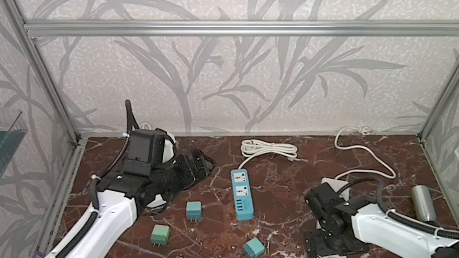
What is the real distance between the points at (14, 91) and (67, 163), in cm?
33.1
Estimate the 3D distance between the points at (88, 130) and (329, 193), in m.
0.886
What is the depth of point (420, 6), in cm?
95.5
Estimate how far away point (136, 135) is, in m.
0.654
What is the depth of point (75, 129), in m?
1.259
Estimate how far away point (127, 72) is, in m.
1.104
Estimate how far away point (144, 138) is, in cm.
65.1
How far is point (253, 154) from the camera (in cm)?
117.3
